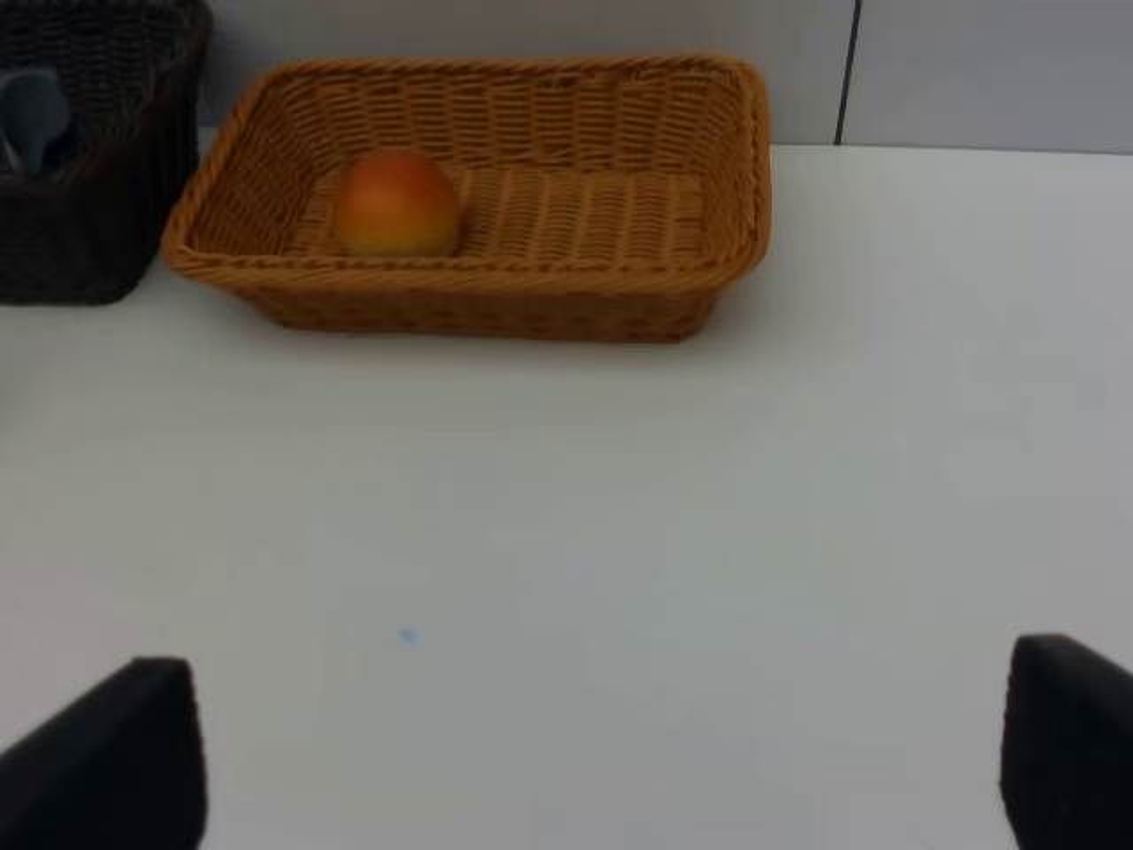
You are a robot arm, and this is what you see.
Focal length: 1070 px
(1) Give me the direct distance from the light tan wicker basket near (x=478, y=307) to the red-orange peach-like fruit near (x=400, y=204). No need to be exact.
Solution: Close to 7cm.
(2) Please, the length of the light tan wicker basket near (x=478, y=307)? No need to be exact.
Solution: Estimated 30cm.
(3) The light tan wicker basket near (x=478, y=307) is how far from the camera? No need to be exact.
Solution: Looks like 54cm.
